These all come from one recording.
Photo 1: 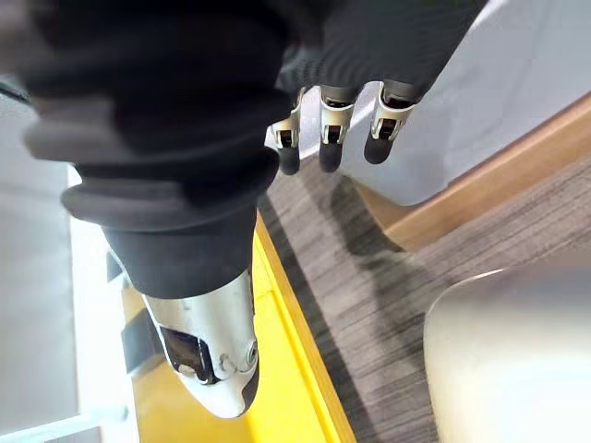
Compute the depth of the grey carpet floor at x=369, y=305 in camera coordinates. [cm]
60.6

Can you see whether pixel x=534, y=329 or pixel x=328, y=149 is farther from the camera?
pixel x=328, y=149

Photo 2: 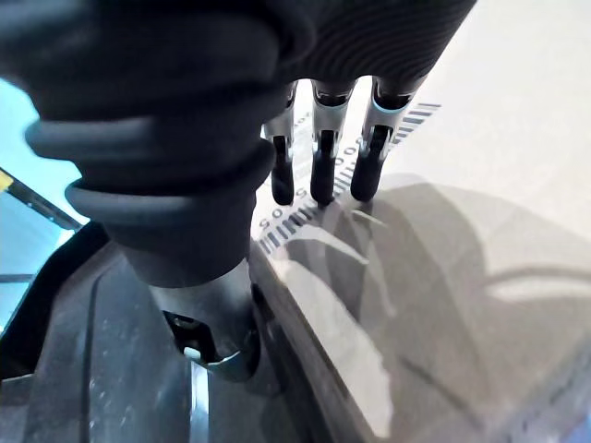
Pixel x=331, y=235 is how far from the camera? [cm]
14.5

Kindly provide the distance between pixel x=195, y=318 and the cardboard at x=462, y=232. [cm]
9.9

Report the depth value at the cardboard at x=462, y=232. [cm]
10.7

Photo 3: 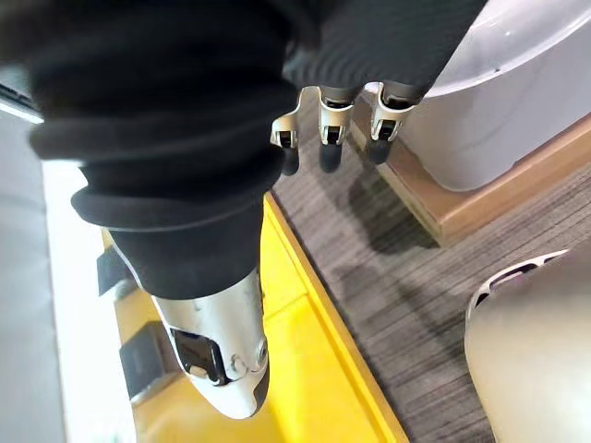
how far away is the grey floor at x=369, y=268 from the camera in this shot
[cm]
60.6

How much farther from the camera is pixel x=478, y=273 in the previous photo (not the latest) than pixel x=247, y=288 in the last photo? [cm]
2.3

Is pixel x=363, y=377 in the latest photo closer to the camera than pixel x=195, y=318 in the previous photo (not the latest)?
no

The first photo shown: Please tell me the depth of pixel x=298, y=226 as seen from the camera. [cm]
74.8

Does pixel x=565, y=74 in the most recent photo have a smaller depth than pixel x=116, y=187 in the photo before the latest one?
no

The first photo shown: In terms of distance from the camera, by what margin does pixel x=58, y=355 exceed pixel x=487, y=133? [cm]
55.8

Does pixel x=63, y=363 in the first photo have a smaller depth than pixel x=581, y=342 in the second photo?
no

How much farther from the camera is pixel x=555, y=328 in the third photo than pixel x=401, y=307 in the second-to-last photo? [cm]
2.8

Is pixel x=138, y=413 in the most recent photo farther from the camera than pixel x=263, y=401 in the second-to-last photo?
yes

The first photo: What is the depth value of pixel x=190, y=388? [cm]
9.3

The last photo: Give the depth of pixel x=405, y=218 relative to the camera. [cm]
59.5

